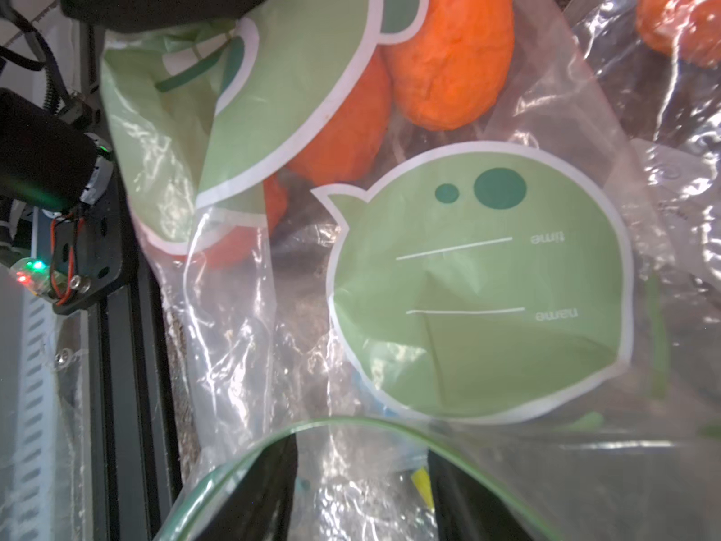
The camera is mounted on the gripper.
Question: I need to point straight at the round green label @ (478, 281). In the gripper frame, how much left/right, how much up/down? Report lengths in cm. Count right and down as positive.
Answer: 3.6, -4.2

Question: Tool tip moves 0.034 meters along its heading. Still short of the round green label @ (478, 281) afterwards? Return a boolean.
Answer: false

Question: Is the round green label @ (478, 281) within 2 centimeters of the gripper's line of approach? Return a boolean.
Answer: false

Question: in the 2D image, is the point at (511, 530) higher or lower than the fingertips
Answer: lower

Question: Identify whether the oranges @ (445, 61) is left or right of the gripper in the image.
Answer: right

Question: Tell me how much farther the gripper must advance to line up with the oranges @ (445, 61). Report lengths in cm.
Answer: 7.7

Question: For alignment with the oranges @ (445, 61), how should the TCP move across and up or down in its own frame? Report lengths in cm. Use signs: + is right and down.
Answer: 3.1, -10.3

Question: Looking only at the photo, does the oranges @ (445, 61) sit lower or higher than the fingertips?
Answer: higher

